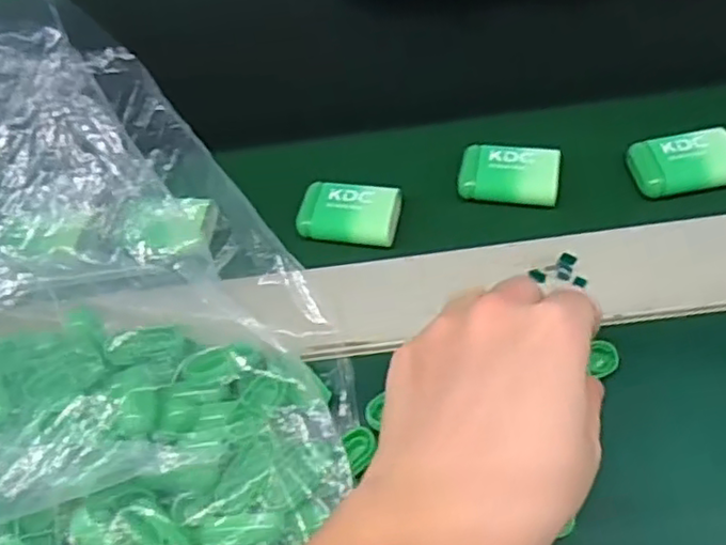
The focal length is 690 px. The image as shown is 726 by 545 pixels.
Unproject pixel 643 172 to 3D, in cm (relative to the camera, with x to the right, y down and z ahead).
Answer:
(14.6, -5.2, 35.5)

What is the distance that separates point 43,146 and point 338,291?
0.139 meters

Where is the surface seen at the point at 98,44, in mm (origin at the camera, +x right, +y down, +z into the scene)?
(-119, -103, 313)

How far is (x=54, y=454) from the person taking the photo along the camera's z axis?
0.243 meters

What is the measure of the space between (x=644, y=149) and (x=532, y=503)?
0.230 m

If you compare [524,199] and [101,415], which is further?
[524,199]

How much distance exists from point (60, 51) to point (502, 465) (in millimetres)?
242

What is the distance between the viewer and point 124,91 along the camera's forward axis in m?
0.318

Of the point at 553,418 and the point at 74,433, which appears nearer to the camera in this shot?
the point at 553,418

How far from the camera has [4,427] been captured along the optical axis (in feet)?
0.881

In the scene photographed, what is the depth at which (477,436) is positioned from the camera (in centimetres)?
20.7

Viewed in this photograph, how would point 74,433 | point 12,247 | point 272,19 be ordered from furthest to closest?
1. point 272,19
2. point 12,247
3. point 74,433

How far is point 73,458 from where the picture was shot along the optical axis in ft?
0.806

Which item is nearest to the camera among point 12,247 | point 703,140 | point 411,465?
point 411,465

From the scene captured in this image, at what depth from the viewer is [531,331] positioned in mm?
223

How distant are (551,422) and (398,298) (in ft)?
0.407

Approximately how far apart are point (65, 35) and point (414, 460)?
22.7cm

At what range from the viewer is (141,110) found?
1.056 feet

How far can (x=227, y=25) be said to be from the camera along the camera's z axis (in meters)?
0.506

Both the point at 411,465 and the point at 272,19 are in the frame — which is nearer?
the point at 411,465

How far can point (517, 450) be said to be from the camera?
206 millimetres

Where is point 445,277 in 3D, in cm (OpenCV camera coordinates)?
(4.0, 0.2, 33.4)

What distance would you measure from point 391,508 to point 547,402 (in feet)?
0.191
